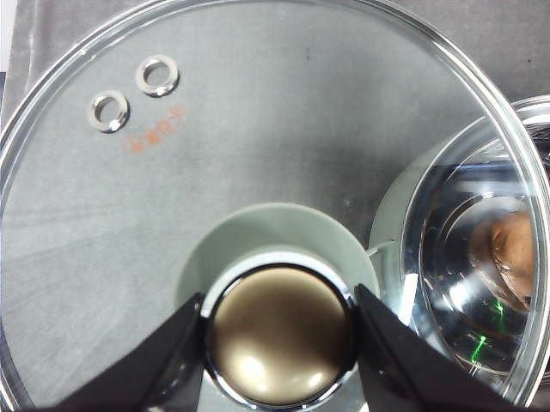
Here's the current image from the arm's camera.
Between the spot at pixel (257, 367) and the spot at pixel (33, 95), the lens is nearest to the spot at pixel (257, 367).
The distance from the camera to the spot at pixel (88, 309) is 41.7 cm.
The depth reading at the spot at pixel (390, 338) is 7.9 cm.
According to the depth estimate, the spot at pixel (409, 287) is 26.6 cm from the camera.
